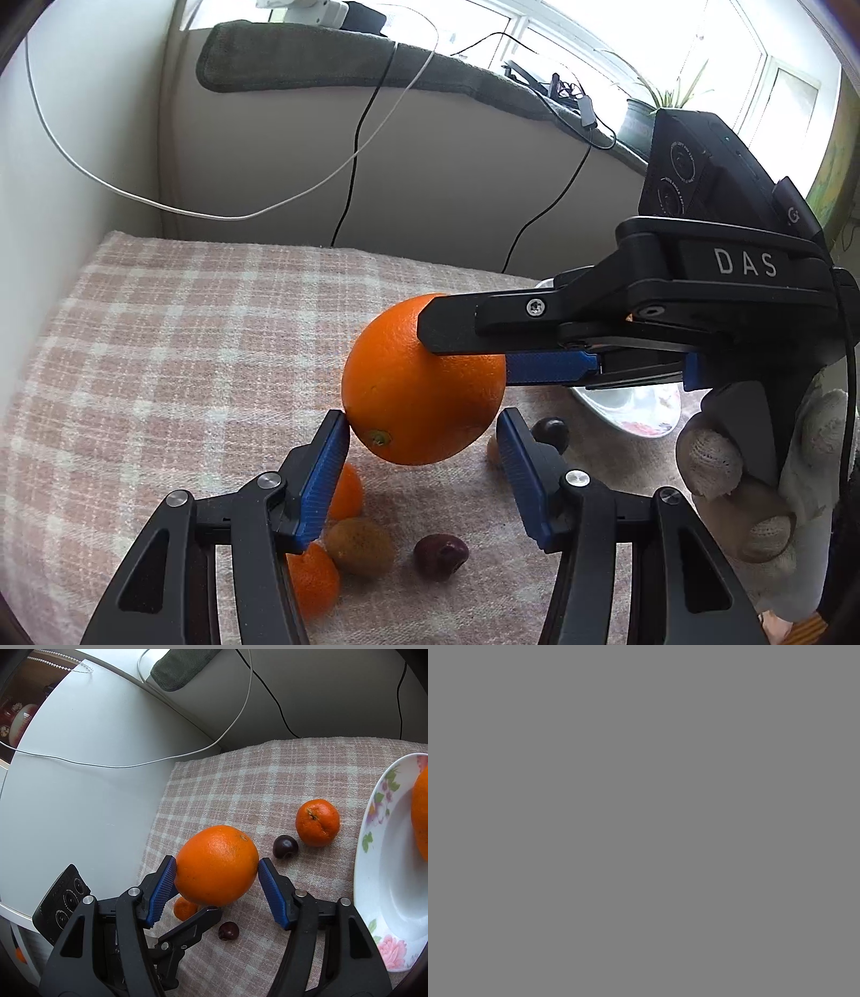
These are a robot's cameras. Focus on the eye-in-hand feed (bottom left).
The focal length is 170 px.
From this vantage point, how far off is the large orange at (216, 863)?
The depth is 11 centimeters.
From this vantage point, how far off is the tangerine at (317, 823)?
The depth is 11 centimeters.
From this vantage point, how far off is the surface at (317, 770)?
The depth is 15 centimeters.
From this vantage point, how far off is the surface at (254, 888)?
The depth is 16 centimeters.
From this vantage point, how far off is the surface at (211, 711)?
The depth is 34 centimeters.
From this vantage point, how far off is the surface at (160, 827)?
The depth is 33 centimeters.
